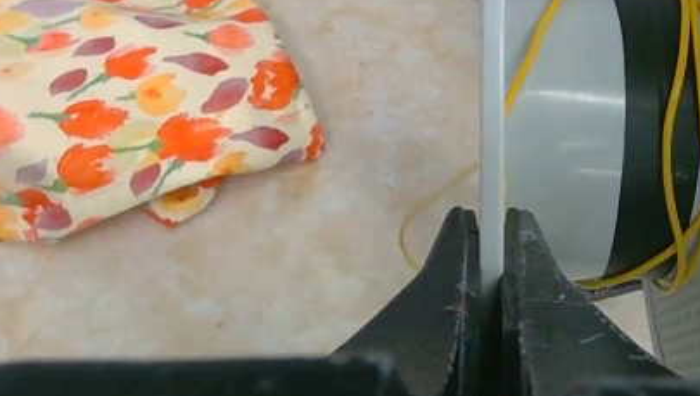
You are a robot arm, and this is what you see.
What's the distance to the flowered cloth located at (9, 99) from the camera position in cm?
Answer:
49 cm.
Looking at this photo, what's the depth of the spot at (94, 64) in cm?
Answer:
51 cm.
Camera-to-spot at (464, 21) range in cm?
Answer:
62 cm.
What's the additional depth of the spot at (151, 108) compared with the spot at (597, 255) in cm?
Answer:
34 cm.
